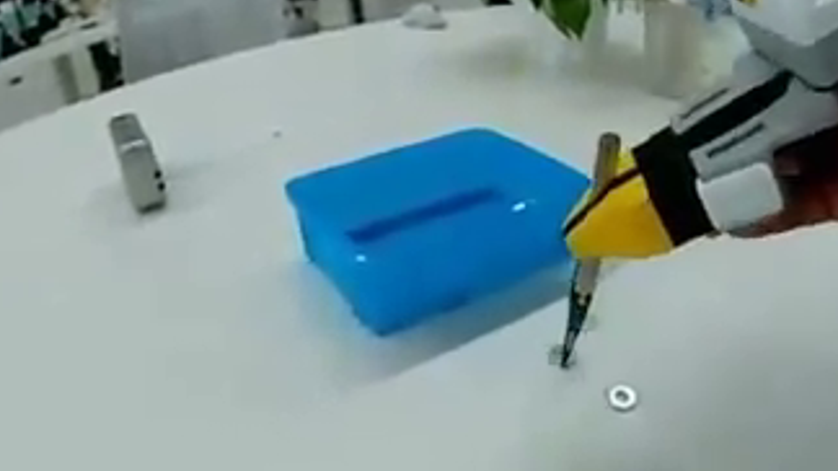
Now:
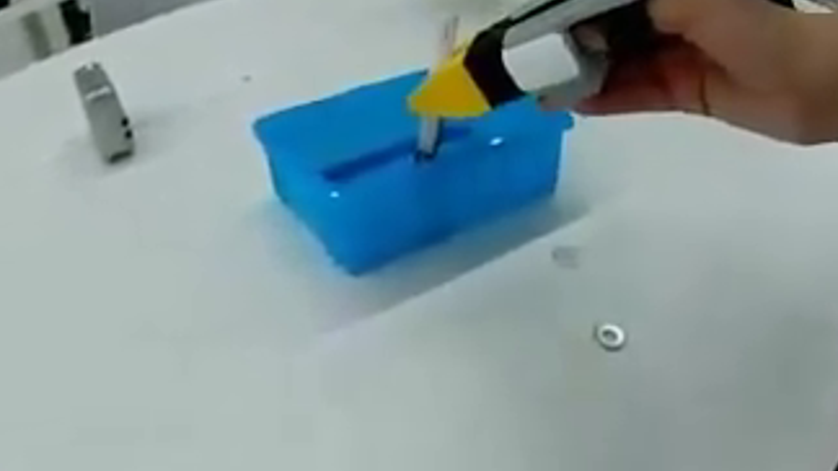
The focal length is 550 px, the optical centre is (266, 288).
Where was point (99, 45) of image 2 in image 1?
[132, 92]
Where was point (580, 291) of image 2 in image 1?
[596, 353]
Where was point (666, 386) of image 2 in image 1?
[675, 446]
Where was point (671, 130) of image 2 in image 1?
hidden
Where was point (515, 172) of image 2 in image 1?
[536, 236]
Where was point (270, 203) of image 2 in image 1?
[299, 262]
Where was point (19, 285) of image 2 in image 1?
[50, 330]
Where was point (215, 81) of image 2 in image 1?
[246, 136]
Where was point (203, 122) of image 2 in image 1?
[233, 177]
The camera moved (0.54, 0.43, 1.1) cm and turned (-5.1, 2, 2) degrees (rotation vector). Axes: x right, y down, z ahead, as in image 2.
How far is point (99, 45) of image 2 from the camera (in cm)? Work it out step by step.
In image 1: (132, 92)
Lens distortion: too large to triangulate
Depth by eye ≈ 89.3 cm
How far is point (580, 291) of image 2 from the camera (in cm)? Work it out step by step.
In image 1: (596, 353)
Lens distortion: too large to triangulate
Depth by eye ≈ 25.0 cm
